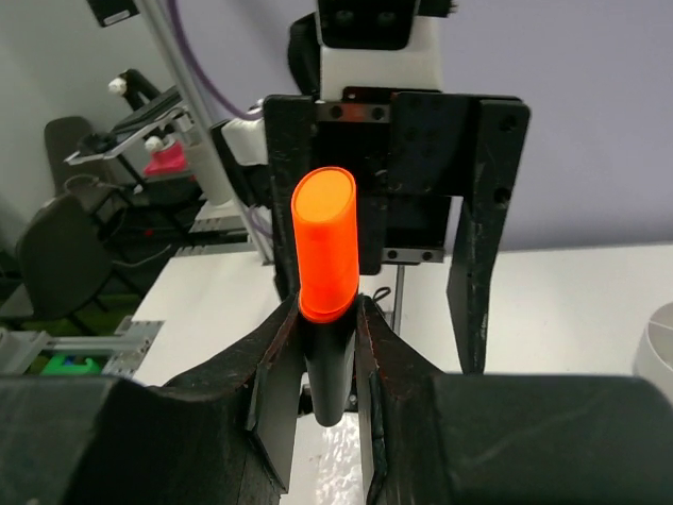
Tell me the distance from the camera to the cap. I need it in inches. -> 4.0 inches
